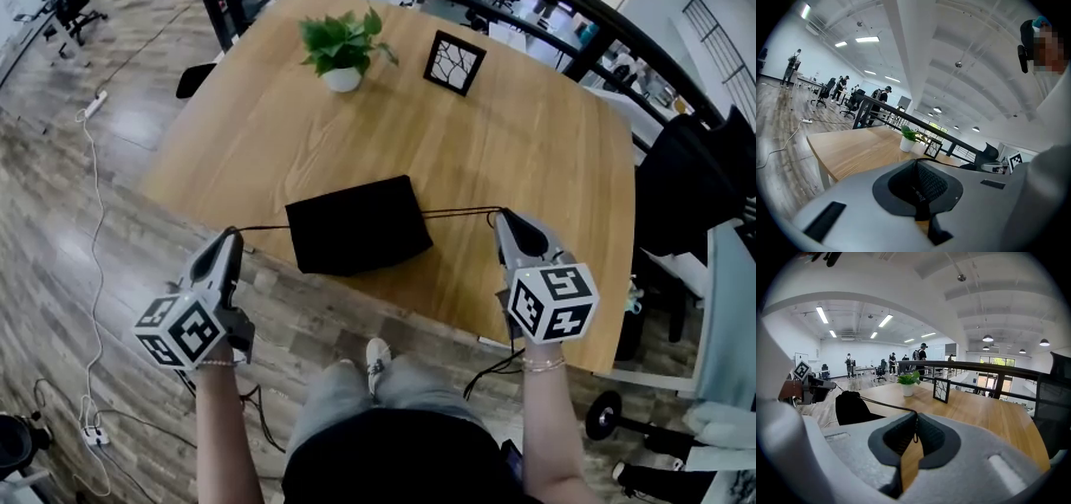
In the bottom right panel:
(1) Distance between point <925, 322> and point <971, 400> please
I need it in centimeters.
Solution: I'd say 228.8 cm.
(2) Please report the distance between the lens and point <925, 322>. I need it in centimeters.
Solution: Depth: 191.1 cm.
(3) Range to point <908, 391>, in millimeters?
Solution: It's 522 mm away.
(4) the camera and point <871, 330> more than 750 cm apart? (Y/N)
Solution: N
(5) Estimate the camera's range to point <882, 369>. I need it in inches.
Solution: 143.2 in or so.
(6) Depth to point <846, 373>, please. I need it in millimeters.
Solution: The depth is 4032 mm.
